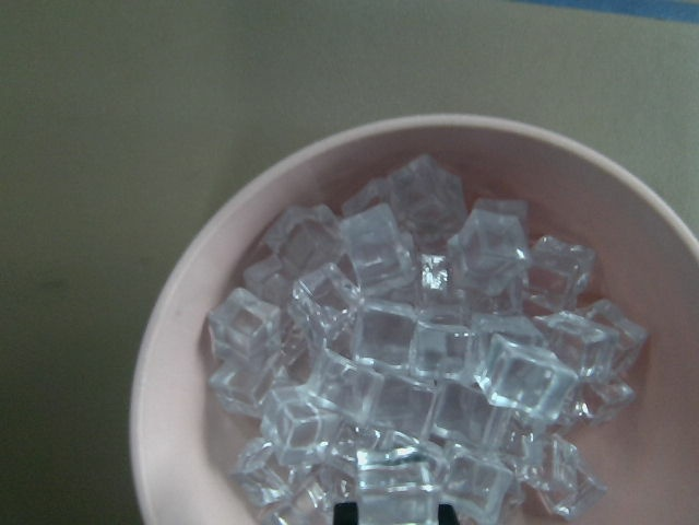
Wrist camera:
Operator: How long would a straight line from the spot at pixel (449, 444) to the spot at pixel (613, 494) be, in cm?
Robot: 7.1 cm.
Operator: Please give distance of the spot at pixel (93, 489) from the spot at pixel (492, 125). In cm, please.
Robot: 26.1 cm.
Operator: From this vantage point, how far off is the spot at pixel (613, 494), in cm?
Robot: 20.2 cm.
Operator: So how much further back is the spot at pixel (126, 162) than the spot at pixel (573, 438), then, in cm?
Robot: 4.2 cm.
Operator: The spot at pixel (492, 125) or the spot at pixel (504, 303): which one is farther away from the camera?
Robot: The spot at pixel (504, 303).
